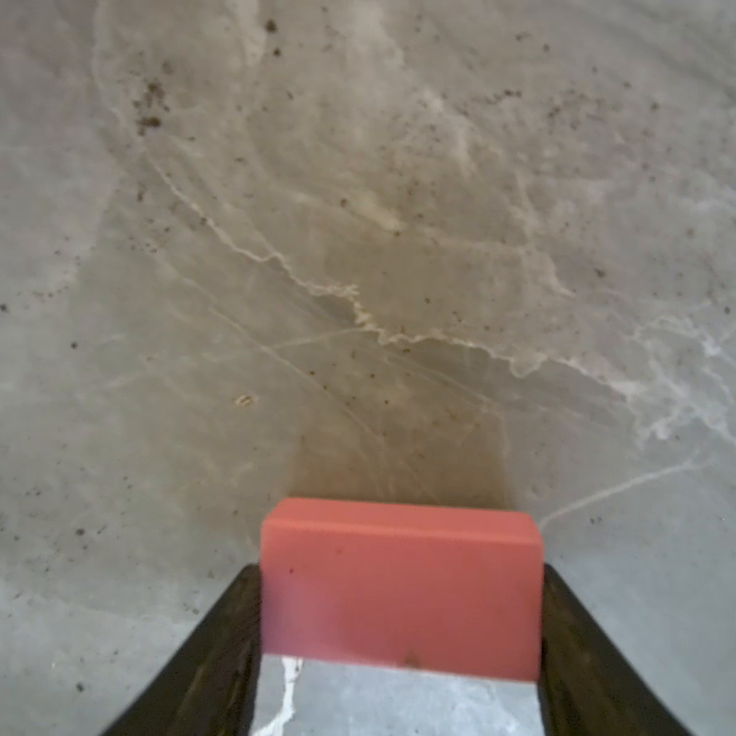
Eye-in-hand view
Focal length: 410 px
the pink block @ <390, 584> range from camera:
8.6 cm
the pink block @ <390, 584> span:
5.8 cm
